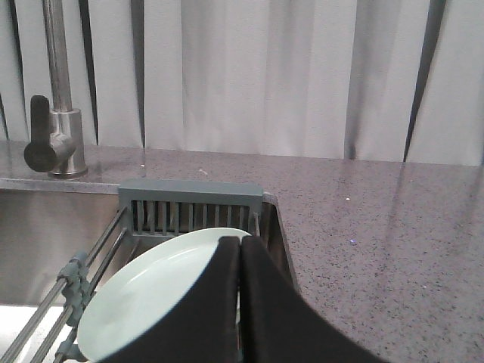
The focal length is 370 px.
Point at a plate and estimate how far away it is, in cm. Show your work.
Pixel: (148, 286)
Opposite edges: (79, 348), (215, 227)
Size in pixels = √((215 − 79)² + (348 − 227)²) = 182 px
True size ≈ 18.6 cm
Depth = focal length × true size ÷ size in pixels = 370 × 18.6 ÷ 182 = 37.8 cm
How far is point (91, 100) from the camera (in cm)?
64.2
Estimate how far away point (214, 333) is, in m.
0.066
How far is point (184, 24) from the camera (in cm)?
60.9
